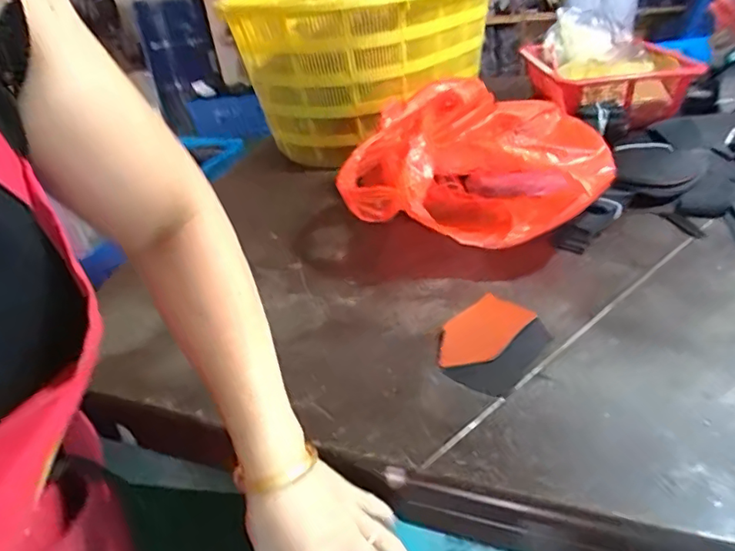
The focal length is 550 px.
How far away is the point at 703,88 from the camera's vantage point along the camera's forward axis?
49.13 inches

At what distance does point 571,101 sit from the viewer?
1145mm

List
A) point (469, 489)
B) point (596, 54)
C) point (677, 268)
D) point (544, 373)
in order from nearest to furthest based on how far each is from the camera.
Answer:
point (469, 489), point (544, 373), point (677, 268), point (596, 54)

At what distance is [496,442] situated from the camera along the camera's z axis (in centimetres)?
49.1

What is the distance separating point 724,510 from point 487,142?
1.819 feet

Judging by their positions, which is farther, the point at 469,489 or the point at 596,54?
the point at 596,54

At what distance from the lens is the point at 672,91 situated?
47.65 inches

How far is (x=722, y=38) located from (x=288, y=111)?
4.015 ft

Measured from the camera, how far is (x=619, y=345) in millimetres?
587

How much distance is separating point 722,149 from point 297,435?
0.985 m

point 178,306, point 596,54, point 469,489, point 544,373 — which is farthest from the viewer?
point 596,54

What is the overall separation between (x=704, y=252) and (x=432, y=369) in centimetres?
45.8

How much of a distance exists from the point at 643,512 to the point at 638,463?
4.7cm

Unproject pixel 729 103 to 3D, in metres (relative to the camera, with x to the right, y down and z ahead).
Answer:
(0.813, -0.386, 1.183)

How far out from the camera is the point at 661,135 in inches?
38.96

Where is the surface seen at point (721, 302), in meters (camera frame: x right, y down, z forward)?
(0.419, 0.032, 0.625)

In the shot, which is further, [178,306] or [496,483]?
[496,483]

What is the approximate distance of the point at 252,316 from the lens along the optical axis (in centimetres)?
43.0

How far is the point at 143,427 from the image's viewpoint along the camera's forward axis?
61.0 cm

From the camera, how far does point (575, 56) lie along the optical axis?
4.706 ft

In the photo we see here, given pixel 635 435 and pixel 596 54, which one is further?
pixel 596 54

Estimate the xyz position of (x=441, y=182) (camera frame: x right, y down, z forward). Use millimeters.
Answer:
(125, -156, 916)

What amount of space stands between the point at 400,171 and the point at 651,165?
1.615 ft
